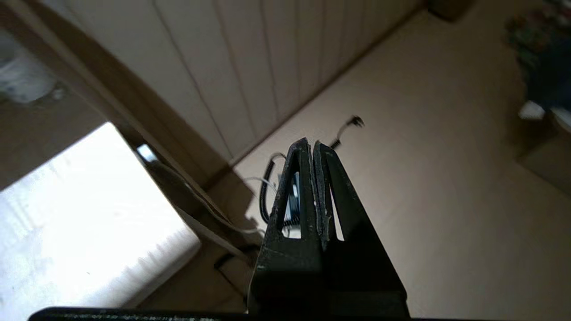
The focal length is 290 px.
What is the distance between the camera and the surface at (x=457, y=208)? Reply in plain English.
Around 92.2 centimeters.
What is the distance between the camera and the surface at (x=61, y=101)? Reply in plain English.
Around 45.0 centimeters.
What is the distance between the camera and the surface at (x=169, y=213)? Reply in plain English.
Around 37.0 centimeters.
